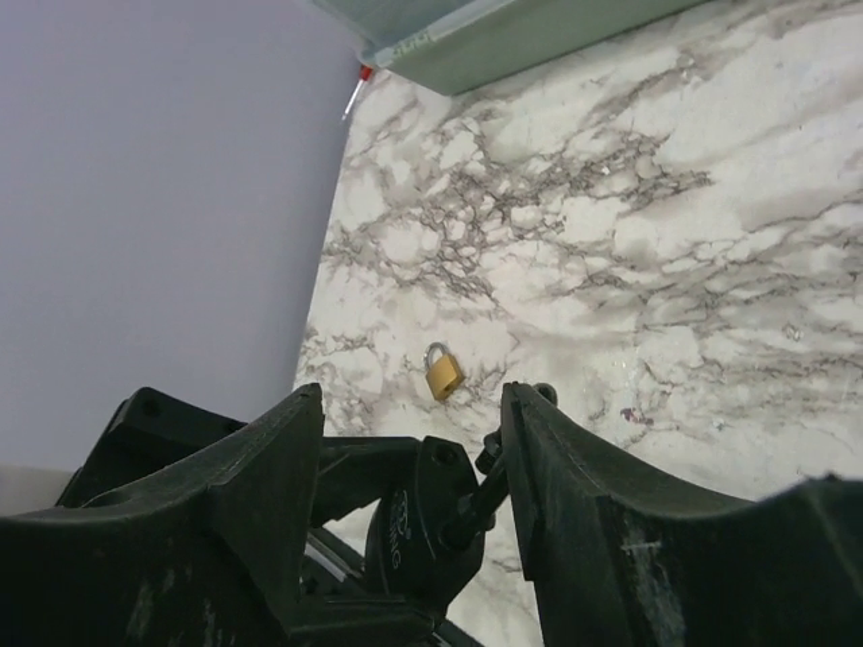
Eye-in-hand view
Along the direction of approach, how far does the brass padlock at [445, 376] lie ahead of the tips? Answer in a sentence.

The fingertips would draw level with the brass padlock at [445, 376] after a forward move of 20.9 centimeters.

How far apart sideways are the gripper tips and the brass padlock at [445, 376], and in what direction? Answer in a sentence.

The left-right offset of the brass padlock at [445, 376] with respect to the end effector is 1.6 centimeters to the right.

